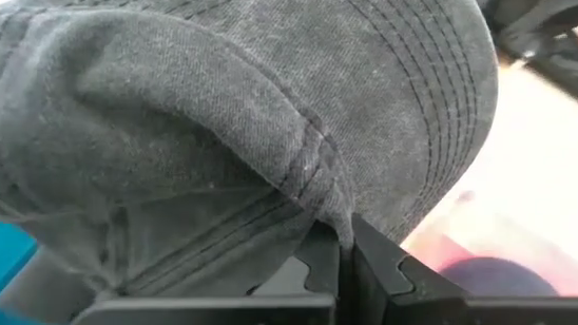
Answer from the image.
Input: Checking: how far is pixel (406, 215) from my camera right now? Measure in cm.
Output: 12.9 cm.
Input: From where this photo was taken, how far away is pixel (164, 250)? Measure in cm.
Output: 10.6 cm.
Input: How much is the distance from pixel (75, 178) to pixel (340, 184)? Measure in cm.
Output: 7.6 cm.
